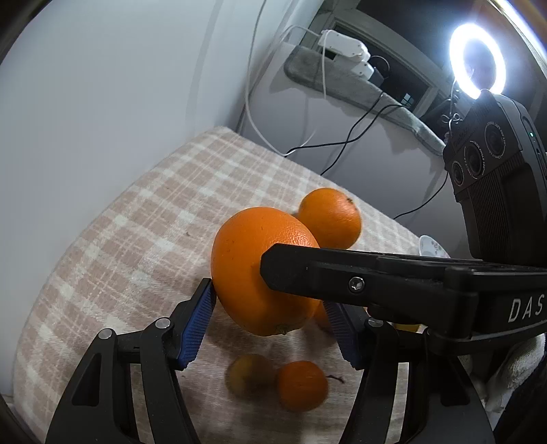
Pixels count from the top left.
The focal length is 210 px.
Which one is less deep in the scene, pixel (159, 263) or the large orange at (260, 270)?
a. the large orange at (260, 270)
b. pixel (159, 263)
a
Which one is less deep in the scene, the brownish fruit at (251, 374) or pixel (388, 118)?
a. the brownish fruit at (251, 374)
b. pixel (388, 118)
a
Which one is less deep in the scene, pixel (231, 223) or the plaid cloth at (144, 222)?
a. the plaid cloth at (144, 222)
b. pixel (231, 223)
b
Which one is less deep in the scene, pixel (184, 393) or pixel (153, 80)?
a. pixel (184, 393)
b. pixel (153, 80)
a
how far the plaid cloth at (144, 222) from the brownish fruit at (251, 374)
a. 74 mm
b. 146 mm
b
